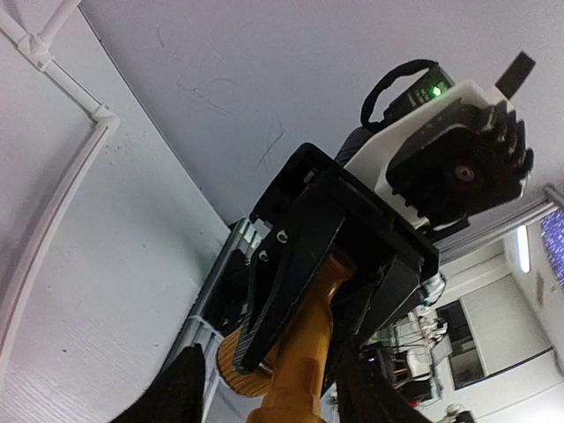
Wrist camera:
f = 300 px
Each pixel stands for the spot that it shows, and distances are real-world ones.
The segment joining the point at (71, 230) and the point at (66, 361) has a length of 17.3 centimetres.
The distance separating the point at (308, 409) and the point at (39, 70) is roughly 57.2 centimetres.
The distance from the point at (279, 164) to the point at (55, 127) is 43.8 centimetres.
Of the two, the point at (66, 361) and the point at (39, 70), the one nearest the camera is the point at (66, 361).
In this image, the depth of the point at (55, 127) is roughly 36.9 centimetres.
